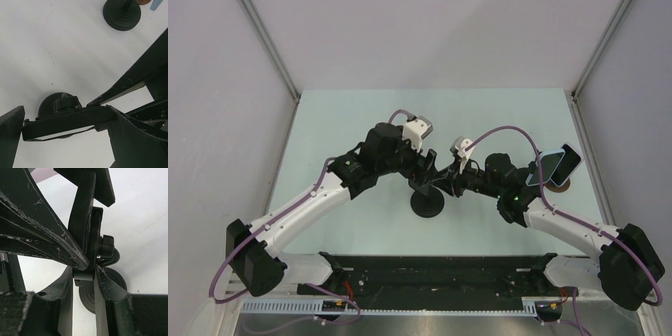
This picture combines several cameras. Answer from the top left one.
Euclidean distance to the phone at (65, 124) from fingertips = 28 mm.
